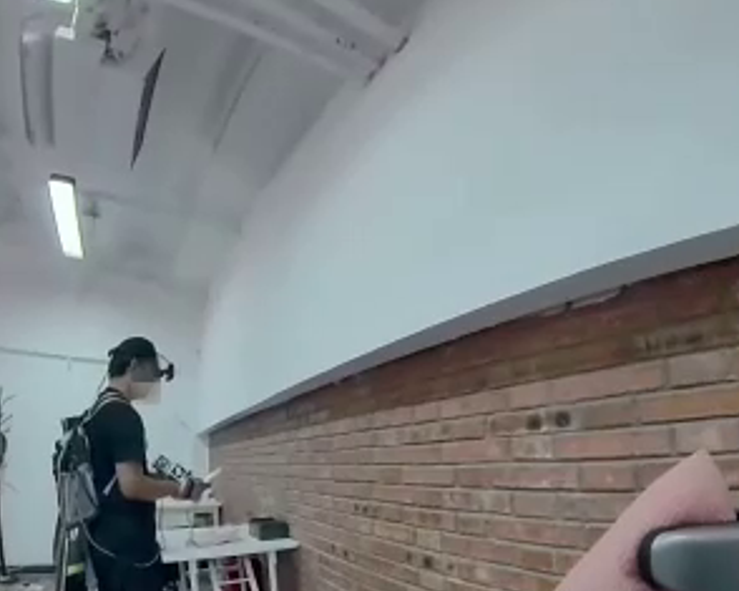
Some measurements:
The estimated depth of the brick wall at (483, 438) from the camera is 2.7 ft.
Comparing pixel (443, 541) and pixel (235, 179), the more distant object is pixel (235, 179).
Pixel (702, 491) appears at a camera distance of 0.3 ft.
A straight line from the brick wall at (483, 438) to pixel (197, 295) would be 16.8 ft long.
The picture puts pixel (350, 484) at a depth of 4.4 ft.
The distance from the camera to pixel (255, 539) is 6.0 ft.
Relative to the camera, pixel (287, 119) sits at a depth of 9.2 ft.
